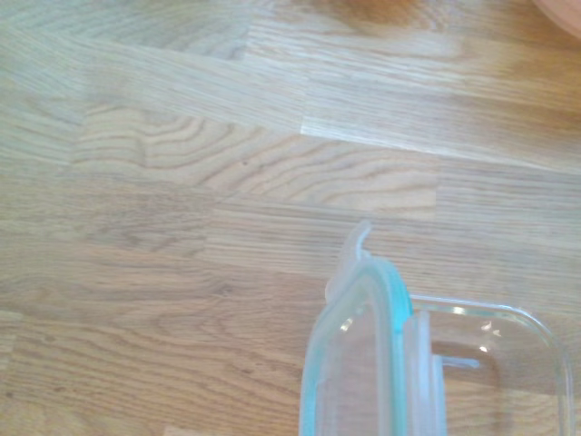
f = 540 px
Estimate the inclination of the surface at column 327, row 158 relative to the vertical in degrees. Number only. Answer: 90
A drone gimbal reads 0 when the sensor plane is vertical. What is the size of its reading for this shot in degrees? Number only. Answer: 71
